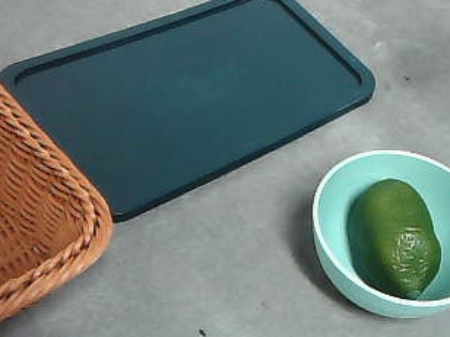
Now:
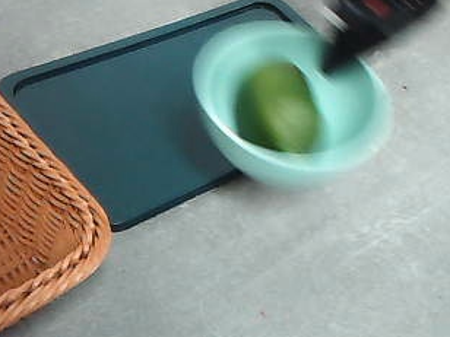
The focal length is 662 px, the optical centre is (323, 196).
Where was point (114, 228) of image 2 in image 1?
[116, 218]
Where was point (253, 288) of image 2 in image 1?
[254, 278]
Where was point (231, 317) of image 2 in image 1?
[232, 307]
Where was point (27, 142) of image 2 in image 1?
[27, 131]
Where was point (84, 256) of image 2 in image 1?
[85, 246]
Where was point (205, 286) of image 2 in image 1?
[206, 277]
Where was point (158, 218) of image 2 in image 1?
[159, 208]
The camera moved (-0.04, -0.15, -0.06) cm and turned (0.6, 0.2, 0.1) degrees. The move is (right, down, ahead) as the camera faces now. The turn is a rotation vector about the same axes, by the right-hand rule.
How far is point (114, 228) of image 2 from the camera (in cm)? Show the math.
In image 1: (116, 218)
Lens distortion: small
Corrected for the turn = (116, 218) rotated by (-0.6, -0.2, -0.1) degrees = (113, 225)
Disparity in y = 225 - 228 = -3 px, too small to triangulate
Estimated depth ≈ 44.0 cm
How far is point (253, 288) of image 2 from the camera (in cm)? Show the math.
In image 1: (254, 278)
Lens distortion: small
Corrected for the turn = (254, 278) rotated by (-0.6, -0.2, -0.1) degrees = (252, 285)
Disparity in y = 285 - 288 = -3 px, too small to triangulate
Estimated depth ≈ 43.6 cm
